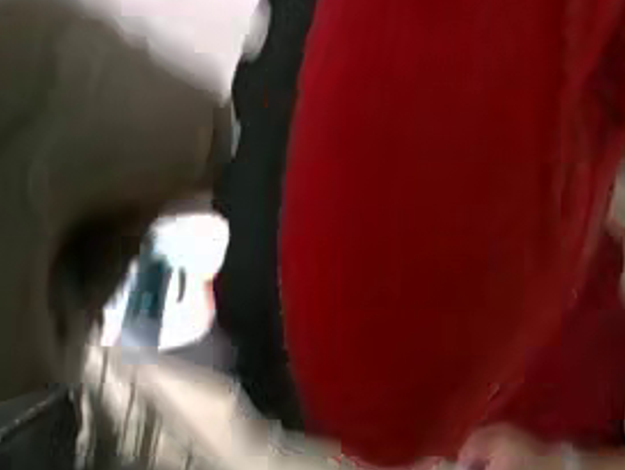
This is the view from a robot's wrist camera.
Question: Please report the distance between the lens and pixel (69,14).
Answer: 214 millimeters

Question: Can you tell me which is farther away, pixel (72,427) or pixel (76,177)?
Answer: Pixel (76,177)

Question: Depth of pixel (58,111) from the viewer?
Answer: 198 millimeters

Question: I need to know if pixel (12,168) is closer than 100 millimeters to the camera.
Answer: No

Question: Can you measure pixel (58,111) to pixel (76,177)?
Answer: 15 millimeters

